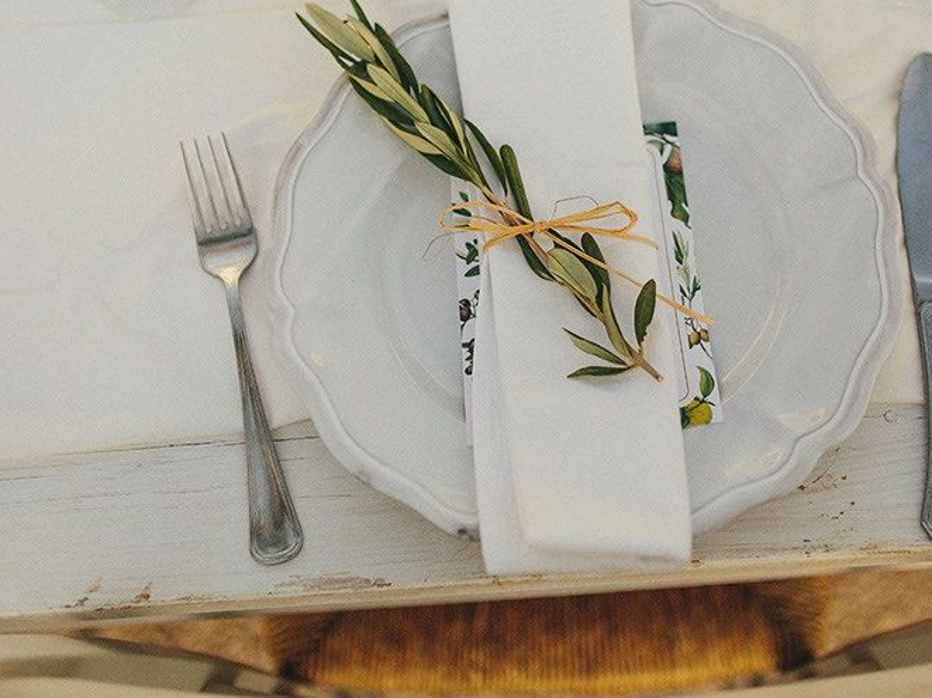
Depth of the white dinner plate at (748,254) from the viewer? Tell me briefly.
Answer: 697 mm.
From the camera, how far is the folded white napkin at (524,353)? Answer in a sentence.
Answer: The folded white napkin at (524,353) sits about 652 mm away.
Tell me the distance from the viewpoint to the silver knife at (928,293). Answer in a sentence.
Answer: It's 697 mm away.
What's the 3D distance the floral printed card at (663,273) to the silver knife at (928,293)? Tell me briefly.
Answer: roughly 123 mm
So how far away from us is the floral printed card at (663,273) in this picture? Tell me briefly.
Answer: About 694 mm.
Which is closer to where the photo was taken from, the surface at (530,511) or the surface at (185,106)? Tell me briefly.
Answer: The surface at (530,511), by the look of it.
